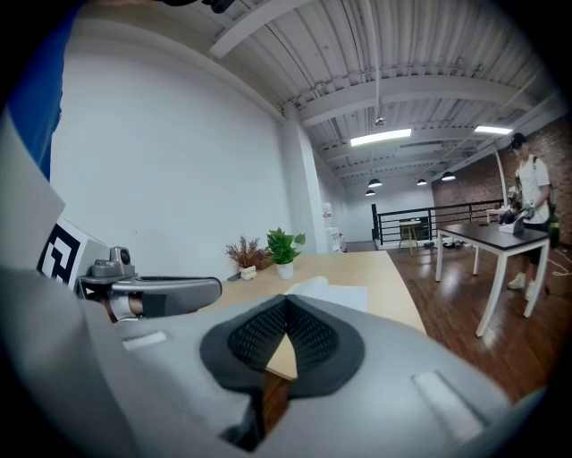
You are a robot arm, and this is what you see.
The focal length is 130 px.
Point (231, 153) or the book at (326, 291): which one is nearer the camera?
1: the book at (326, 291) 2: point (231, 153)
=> 1
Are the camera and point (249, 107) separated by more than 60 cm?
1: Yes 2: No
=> 1
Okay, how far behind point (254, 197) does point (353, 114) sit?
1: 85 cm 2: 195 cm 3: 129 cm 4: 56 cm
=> 1
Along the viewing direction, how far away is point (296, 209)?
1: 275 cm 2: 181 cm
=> 2
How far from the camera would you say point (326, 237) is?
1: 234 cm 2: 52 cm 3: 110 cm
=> 1
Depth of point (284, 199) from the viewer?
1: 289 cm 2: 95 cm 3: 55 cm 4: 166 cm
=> 4
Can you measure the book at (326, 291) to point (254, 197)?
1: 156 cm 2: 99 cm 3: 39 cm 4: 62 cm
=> 2
